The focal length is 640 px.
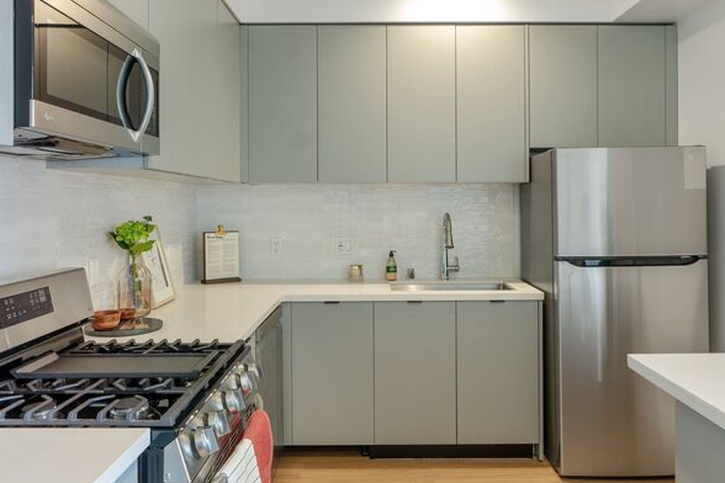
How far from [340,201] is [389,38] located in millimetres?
998

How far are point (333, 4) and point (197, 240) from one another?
158cm

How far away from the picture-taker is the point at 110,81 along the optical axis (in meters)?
1.58

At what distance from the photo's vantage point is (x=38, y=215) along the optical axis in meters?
2.05

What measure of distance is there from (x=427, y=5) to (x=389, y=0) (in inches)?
8.4

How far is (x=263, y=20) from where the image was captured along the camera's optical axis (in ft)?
11.3

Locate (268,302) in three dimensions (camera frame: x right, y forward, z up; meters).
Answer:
(-0.43, 2.99, -0.27)

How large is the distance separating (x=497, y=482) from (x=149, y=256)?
195 cm

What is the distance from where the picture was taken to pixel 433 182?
3546 millimetres

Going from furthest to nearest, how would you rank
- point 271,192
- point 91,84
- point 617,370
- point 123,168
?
point 271,192 > point 617,370 > point 123,168 > point 91,84

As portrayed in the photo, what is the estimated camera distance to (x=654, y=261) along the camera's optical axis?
119 inches

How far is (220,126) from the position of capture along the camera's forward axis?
301 cm

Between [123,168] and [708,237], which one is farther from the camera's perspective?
[708,237]

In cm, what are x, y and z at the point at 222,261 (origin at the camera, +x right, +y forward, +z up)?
(-80, 368, -10)

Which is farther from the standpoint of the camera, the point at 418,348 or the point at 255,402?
the point at 418,348

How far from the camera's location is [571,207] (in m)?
3.02

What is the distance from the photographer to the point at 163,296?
2.99 m

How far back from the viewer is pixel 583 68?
11.2ft

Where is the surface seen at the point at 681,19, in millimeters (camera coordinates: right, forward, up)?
(1741, 3326, 1219)

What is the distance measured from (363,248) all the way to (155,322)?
1.60 meters

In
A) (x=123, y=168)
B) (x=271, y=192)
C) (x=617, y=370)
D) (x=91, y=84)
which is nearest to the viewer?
(x=91, y=84)

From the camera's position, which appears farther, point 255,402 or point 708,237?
point 708,237

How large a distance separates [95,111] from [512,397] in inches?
99.8
